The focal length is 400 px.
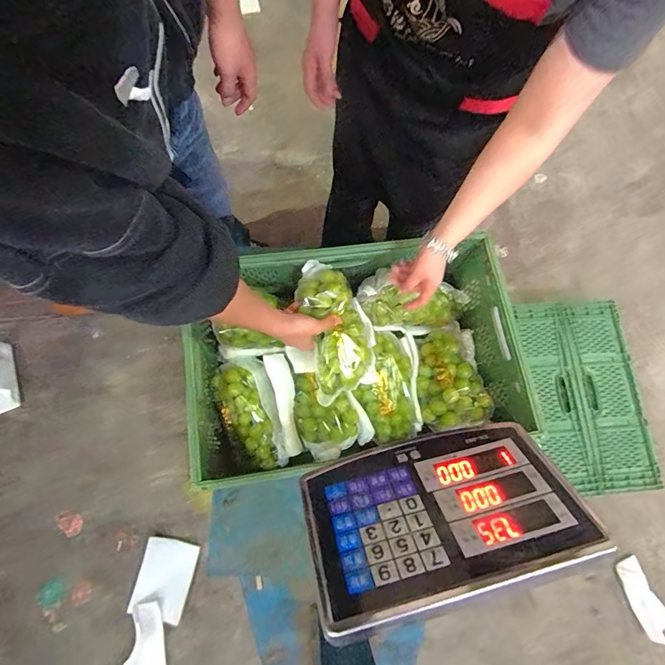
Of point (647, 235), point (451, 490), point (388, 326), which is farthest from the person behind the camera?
point (647, 235)

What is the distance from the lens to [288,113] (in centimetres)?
161.2

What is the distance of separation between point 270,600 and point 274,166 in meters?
1.45

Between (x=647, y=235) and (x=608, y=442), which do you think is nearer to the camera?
(x=608, y=442)

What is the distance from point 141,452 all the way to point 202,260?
3.980 ft

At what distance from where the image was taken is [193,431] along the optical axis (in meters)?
0.69

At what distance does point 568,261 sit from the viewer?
1.55 meters

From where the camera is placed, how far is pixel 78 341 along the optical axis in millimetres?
1456

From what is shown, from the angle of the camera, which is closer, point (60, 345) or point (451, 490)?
point (451, 490)

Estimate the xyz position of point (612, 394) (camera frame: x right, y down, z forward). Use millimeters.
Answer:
(906, 201, 1300)

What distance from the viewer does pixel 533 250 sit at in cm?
161.4

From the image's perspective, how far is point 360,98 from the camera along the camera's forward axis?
76.4 centimetres

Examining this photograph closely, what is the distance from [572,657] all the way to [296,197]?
171.3cm

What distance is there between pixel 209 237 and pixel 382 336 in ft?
1.74

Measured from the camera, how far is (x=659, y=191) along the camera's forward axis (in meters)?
1.68

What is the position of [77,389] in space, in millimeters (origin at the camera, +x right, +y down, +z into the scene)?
(-913, 205, 1440)

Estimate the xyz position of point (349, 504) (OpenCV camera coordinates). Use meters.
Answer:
(0.016, 0.160, 0.375)

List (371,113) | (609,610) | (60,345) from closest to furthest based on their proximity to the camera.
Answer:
1. (371,113)
2. (609,610)
3. (60,345)

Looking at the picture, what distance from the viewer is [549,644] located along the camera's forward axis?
3.633 ft

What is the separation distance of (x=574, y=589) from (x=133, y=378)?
1.54m

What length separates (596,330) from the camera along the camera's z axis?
136.3 centimetres

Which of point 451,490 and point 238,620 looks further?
point 238,620

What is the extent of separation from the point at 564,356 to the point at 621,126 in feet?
3.61
